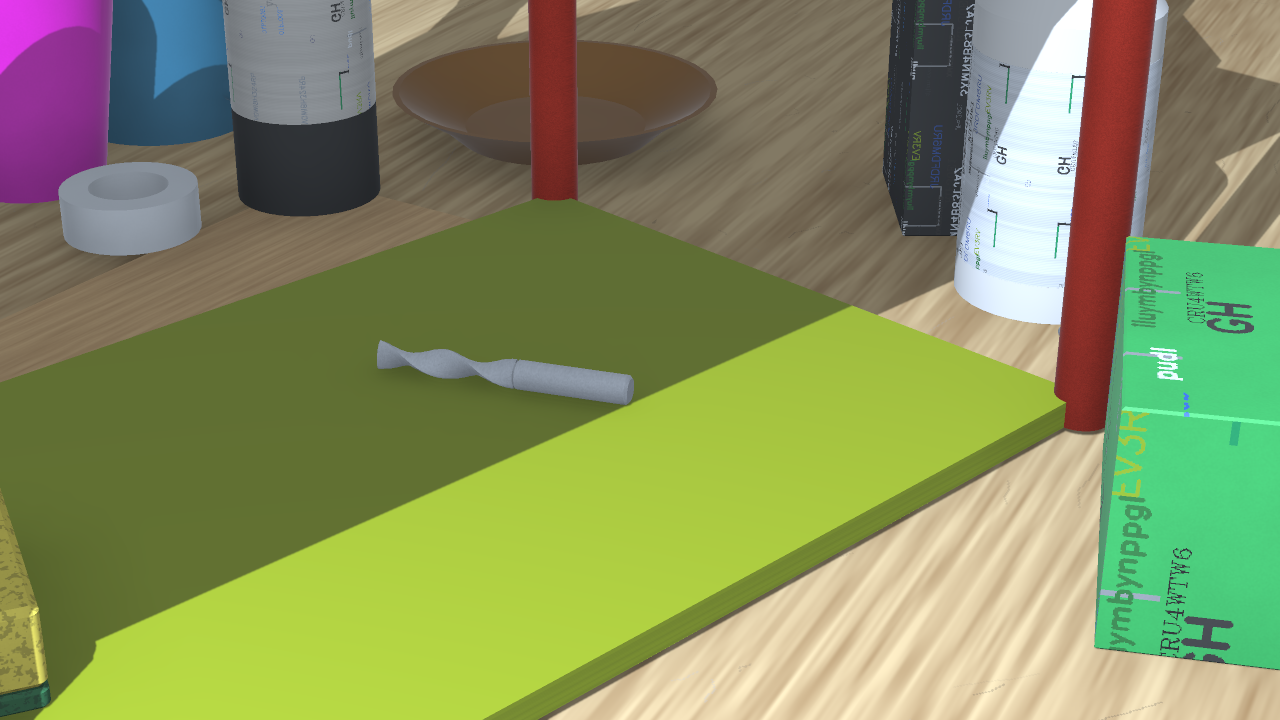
[request] What is the depth value of the plate @ x=604, y=97? Use m. Leave out the unit.
[reply] 1.011
[request] How far is the spot at x=717, y=155 from me, looking through this camera? Use m. Leave out the unit.
[reply] 0.953
[request] Estimate the camera's range to the spot at x=556, y=572. Use m. Leave out the unit.
[reply] 0.607
[request] distance camera the spot at x=1151, y=179
Use m. Leave out the unit.
[reply] 0.929
